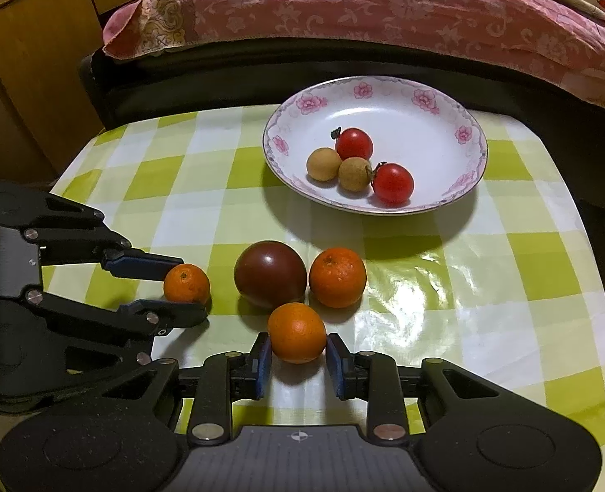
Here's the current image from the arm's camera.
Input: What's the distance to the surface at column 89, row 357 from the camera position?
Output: I'd say 99mm.
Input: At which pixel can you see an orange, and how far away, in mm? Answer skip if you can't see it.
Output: column 297, row 331, 134mm
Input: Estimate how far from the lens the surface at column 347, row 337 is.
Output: Roughly 174mm from the viewpoint.
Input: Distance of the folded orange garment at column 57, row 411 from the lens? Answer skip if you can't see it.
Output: skip
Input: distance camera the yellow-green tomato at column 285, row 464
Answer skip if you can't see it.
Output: skip
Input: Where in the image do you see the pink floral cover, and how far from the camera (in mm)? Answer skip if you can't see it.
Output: column 383, row 13, 231mm
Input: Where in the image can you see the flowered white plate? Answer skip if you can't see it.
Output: column 404, row 113
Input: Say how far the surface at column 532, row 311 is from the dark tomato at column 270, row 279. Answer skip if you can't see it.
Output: Roughly 172mm.
